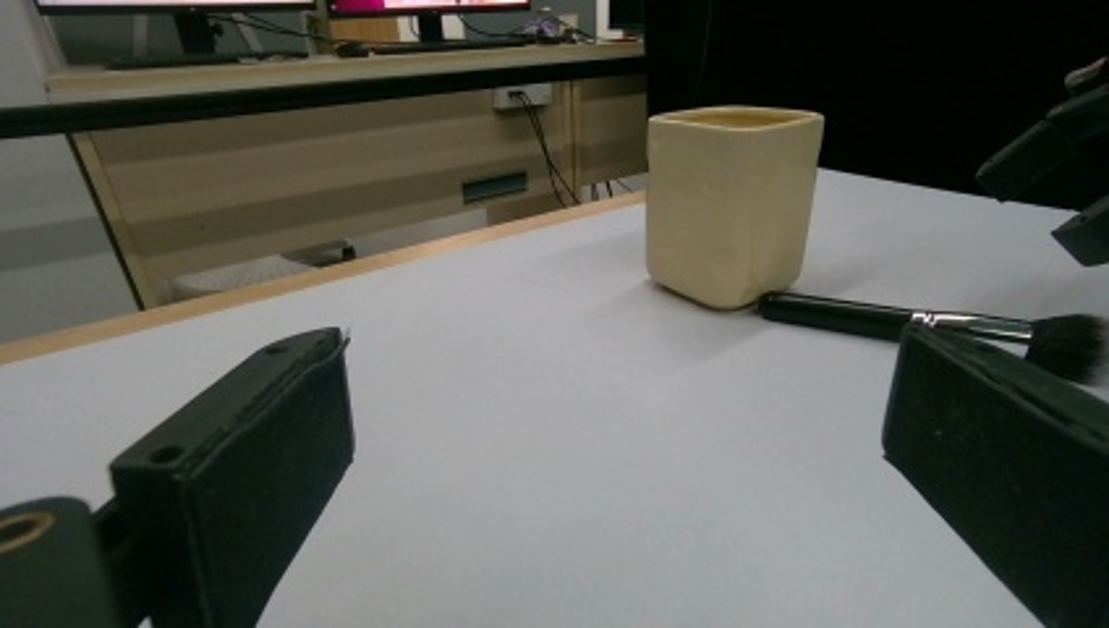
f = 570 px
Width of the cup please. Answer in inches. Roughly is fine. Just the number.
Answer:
4
